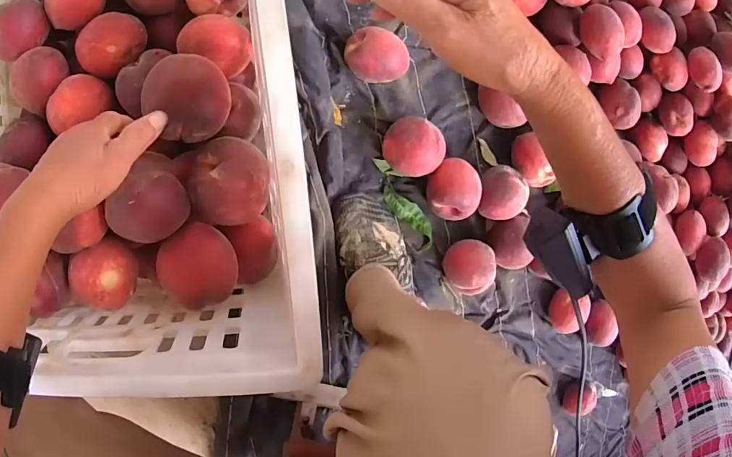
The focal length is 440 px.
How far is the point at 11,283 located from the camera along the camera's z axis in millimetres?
180

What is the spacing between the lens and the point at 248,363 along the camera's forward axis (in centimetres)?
29.4

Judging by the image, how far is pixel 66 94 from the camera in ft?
1.168

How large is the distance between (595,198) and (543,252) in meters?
0.051

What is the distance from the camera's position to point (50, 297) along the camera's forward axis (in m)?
0.344

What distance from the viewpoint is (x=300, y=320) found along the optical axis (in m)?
0.284

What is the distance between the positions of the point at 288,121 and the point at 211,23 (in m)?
0.201

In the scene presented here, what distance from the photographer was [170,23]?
0.411 meters

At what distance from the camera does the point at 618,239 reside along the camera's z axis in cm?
25.9

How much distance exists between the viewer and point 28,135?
354mm

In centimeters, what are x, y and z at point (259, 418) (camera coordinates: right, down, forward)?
(-14.6, 28.3, 59.9)

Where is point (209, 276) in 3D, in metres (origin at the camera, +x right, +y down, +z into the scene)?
(-0.138, 0.043, 0.373)

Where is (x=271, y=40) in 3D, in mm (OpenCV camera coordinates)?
(-53, -116, 249)

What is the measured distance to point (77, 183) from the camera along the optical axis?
0.230m
